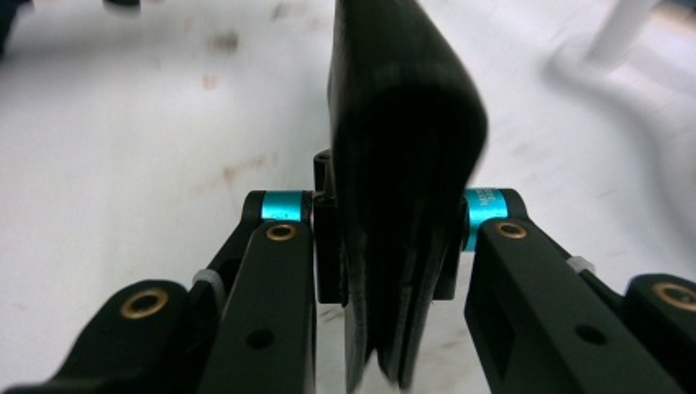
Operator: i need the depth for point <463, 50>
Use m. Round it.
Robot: Its depth is about 0.28 meters.
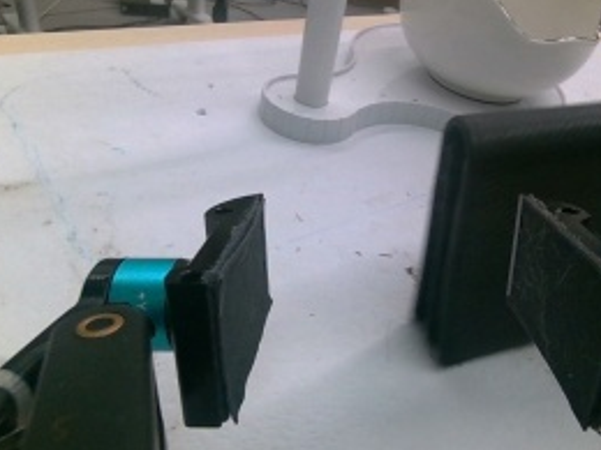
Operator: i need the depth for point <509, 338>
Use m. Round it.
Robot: Its depth is about 0.19 meters.
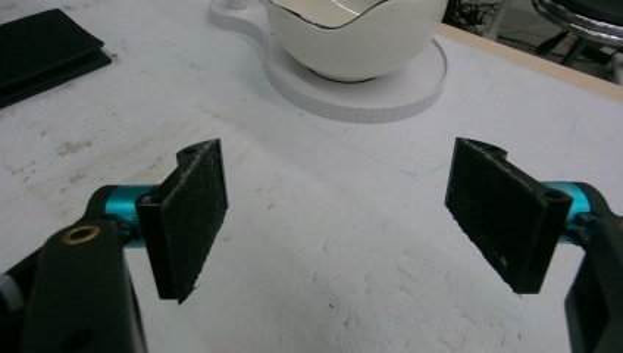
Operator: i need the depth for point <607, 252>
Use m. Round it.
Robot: Its depth is about 0.06 meters.
